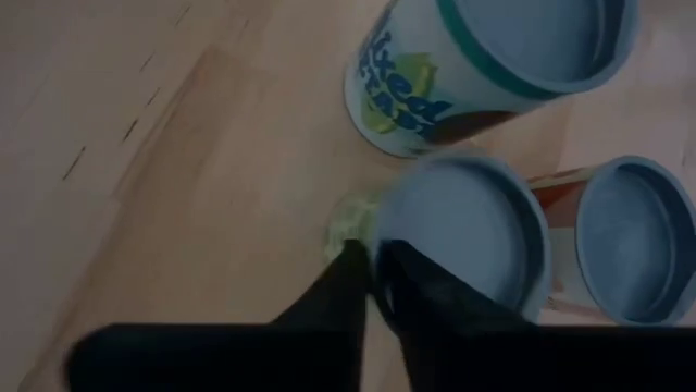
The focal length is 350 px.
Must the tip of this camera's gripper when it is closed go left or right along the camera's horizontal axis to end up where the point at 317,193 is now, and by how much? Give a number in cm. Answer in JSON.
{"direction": "left", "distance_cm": 2.4}

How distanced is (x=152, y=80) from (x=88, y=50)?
0.02 metres

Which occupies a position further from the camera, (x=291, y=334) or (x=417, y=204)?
(x=417, y=204)

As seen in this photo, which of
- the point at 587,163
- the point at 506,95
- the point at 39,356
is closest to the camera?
the point at 506,95

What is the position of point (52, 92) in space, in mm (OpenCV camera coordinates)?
(-103, -37, 120)

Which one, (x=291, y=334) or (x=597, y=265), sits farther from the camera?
(x=597, y=265)

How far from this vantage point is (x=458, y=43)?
0.09m

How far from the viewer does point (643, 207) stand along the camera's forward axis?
0.12 meters

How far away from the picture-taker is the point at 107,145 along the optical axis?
12.4 centimetres

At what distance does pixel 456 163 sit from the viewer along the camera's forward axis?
0.11 m

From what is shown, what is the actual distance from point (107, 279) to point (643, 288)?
0.19m

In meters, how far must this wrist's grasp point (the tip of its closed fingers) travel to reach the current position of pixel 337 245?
0.04

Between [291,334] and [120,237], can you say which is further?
[120,237]

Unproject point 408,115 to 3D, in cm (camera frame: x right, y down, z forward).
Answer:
(2.0, -2.8, 12.1)

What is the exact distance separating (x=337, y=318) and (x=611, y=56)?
9.2cm

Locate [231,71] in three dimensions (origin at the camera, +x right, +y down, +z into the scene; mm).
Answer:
(-47, -50, 137)

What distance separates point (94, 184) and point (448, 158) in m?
0.12

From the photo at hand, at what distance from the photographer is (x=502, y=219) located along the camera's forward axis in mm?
118

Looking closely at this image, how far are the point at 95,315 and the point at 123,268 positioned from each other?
0.058 feet

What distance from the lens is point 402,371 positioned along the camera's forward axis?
0.488ft

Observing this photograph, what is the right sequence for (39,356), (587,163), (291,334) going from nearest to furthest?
(291,334), (39,356), (587,163)

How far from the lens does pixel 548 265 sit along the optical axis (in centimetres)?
11.3

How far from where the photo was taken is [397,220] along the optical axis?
109 millimetres

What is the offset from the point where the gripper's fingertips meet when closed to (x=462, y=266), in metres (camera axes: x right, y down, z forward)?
(0.026, 0.003, 0.005)

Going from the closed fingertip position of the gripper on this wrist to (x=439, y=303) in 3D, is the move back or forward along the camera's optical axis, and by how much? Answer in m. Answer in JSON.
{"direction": "back", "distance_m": 0.042}

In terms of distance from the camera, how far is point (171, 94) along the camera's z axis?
0.429 ft

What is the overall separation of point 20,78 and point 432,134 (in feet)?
0.47
